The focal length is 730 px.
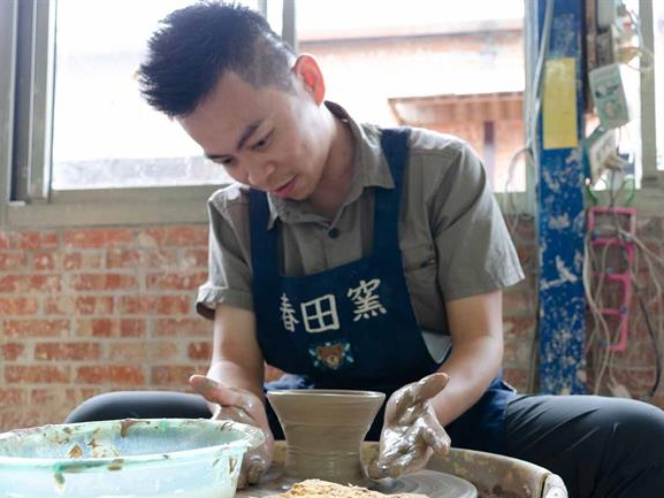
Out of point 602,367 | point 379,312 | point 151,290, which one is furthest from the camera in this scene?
point 151,290

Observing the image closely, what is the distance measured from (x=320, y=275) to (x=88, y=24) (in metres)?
1.65

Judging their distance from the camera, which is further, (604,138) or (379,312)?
(604,138)

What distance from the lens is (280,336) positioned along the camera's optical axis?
1436 mm

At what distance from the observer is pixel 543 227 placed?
1.93 meters

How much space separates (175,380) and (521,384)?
3.37ft

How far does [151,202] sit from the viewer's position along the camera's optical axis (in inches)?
91.6

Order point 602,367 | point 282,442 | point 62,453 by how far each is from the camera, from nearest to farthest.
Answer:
point 62,453 < point 282,442 < point 602,367

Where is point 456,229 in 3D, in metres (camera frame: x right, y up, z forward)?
(0.23, 0.04, 1.35)

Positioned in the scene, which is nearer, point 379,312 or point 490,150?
point 379,312

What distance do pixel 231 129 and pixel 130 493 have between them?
72 cm

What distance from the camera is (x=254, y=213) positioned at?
144 centimetres

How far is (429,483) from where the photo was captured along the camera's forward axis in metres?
0.88

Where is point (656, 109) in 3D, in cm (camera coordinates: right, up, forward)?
(94, 40, 206)

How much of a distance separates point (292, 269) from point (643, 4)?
1394 millimetres

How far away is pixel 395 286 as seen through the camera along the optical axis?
1318 mm

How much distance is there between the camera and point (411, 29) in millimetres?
2406

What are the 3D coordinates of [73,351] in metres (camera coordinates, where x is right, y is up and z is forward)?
(-0.81, -0.32, 2.34)

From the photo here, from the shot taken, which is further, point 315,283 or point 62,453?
point 315,283

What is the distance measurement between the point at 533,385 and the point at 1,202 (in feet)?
5.79

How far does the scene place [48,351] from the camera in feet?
7.73

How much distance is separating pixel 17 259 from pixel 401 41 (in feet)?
4.71

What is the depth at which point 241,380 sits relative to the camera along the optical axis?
1406 millimetres
